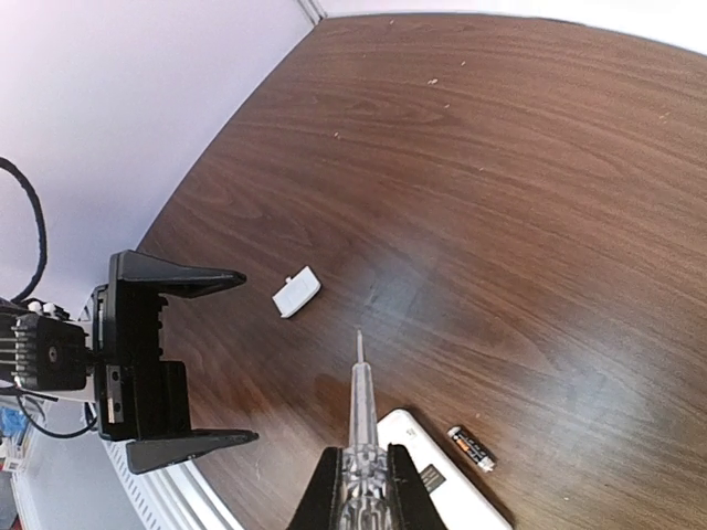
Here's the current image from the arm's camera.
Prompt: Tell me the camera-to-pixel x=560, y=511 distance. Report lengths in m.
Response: 0.193 meters.

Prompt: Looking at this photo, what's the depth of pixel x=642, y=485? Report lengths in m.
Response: 0.174 meters.

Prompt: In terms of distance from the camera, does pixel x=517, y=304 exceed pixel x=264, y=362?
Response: No.

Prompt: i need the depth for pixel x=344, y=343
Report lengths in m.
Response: 0.325 meters.

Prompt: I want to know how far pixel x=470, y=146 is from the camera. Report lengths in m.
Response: 0.359 meters.

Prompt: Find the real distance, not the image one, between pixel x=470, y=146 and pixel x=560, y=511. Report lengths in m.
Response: 0.336 meters.

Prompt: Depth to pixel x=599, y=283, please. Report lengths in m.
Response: 0.250 meters.

